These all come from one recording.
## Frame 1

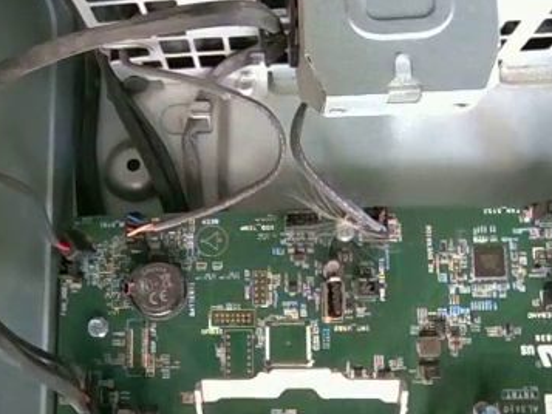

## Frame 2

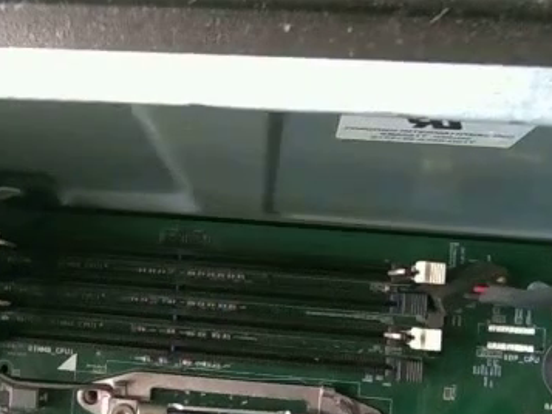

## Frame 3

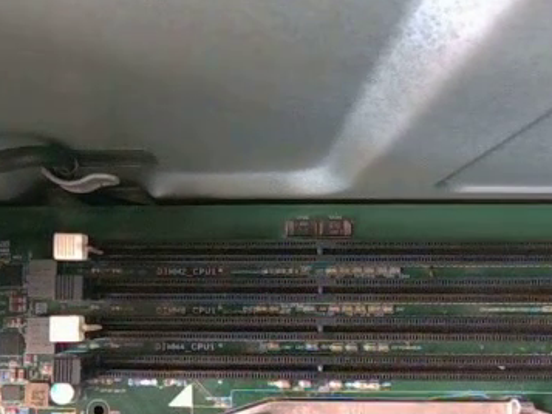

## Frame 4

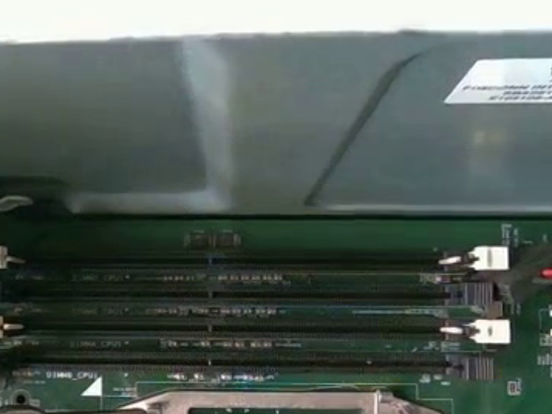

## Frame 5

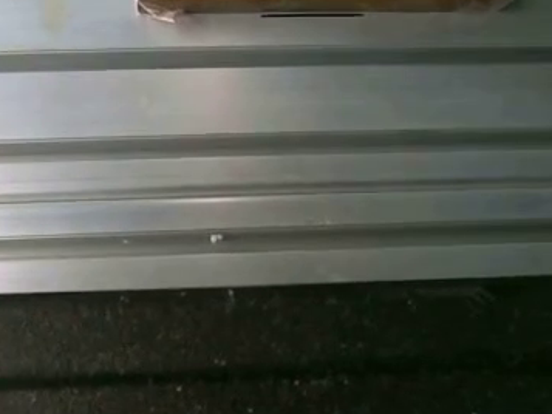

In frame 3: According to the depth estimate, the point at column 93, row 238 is 164 millimetres from the camera.
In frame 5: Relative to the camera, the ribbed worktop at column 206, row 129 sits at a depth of 252 millimetres.
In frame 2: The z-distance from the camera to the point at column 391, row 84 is 63 millimetres.
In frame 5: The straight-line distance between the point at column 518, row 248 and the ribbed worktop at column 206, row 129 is 134 millimetres.
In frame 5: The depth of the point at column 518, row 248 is 256 millimetres.
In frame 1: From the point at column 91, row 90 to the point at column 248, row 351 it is 131 millimetres.
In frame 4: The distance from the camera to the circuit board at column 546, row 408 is 188 millimetres.
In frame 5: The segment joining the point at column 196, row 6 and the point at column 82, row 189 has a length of 90 millimetres.
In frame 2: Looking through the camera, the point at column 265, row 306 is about 204 millimetres away.
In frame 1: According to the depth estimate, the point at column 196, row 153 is 257 millimetres from the camera.
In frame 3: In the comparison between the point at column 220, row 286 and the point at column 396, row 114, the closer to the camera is the point at column 396, row 114.
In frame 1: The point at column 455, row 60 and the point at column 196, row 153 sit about 124 millimetres from each other.
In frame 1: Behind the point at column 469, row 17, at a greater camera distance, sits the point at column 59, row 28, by 84 millimetres.
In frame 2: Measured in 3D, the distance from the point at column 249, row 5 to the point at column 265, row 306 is 150 millimetres.
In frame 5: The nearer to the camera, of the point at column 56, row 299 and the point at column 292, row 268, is the point at column 56, row 299.
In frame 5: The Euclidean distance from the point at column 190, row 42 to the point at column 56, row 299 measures 222 millimetres.
